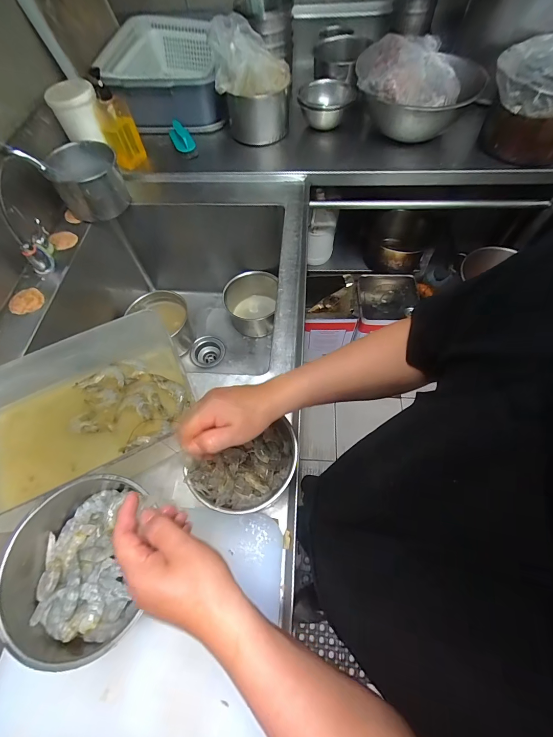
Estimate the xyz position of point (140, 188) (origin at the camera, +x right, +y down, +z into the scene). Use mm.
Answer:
(-380, -502, 876)

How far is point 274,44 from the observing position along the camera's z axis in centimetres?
91.8

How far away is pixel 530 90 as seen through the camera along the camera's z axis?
69.5cm

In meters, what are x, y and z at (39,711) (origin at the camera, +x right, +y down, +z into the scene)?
(-0.276, 0.400, 0.366)

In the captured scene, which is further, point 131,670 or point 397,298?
point 397,298

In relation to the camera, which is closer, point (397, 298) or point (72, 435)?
point (72, 435)

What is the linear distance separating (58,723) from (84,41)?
4.913 feet

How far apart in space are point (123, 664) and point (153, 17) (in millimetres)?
1692

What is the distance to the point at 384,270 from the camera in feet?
4.298

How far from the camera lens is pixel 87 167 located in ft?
2.685

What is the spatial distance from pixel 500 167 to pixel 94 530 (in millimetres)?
1174

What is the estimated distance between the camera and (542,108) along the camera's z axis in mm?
706

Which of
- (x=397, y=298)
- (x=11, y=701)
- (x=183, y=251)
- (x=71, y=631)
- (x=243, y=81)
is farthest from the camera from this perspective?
(x=397, y=298)

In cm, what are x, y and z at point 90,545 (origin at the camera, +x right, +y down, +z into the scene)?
(-23.2, 22.0, 39.1)

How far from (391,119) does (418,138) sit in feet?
0.391

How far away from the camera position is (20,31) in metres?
0.801

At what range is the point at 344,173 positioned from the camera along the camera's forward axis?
0.846 m

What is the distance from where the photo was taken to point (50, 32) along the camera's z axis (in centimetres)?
81.3

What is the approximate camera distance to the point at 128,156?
35.03 inches

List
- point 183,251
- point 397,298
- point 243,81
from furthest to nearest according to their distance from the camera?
point 397,298 > point 183,251 > point 243,81

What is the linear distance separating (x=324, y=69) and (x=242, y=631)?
4.344 feet

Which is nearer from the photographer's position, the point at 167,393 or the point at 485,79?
the point at 167,393

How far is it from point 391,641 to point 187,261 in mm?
1107
